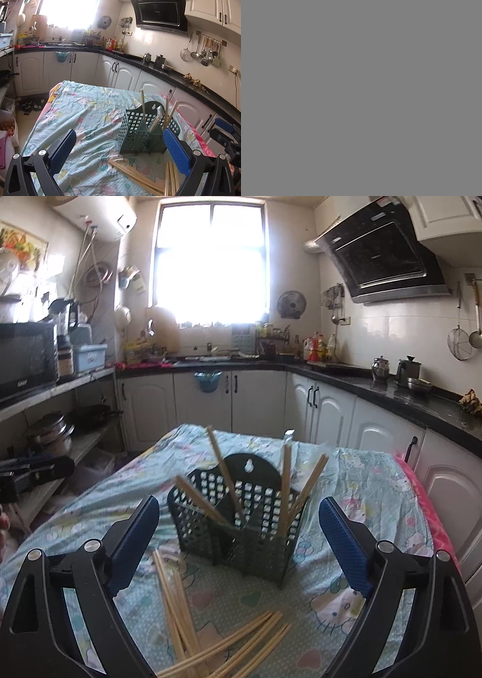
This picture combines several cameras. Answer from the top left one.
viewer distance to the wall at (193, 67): 1061 millimetres
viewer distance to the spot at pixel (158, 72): 855 millimetres
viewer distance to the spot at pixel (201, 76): 995 millimetres
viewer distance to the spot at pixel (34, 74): 1017 millimetres
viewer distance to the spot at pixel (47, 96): 1263 millimetres
